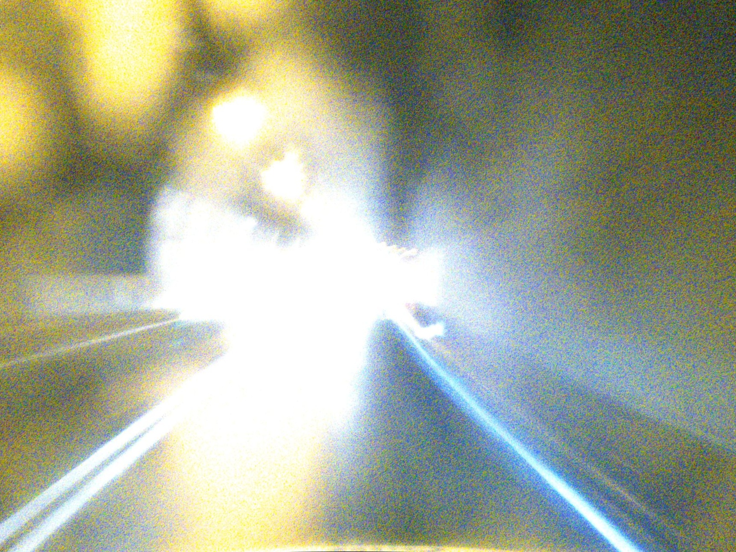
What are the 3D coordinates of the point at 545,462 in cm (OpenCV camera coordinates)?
(146, 146, 615)

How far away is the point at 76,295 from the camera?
2309cm

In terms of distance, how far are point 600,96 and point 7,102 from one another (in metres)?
12.3

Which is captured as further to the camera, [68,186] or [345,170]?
[345,170]

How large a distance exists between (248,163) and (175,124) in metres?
7.28

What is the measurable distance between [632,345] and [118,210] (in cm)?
2164

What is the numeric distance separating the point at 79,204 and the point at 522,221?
57.5ft

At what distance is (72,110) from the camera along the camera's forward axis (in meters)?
15.5

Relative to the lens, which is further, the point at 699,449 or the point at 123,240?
the point at 123,240

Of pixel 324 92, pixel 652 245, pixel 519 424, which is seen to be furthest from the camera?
pixel 324 92

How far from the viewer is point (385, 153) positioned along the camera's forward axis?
2267 centimetres

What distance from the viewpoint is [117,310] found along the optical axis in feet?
80.4

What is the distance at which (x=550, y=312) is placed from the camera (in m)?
12.1

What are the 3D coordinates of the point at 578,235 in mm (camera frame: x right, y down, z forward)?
(2942, -535, 10470)

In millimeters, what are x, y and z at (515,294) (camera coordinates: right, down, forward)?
(2859, 334, 14506)

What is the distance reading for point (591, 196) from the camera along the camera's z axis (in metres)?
9.87

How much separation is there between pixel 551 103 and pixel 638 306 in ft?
12.8

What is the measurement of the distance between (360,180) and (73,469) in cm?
2437

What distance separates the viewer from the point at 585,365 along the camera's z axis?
32.0ft

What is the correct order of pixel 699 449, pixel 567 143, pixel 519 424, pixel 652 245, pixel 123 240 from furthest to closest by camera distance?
pixel 123 240 → pixel 567 143 → pixel 652 245 → pixel 519 424 → pixel 699 449

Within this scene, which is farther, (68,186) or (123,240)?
(123,240)

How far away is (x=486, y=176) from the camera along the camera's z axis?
55.0 ft

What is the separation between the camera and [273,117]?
17713mm
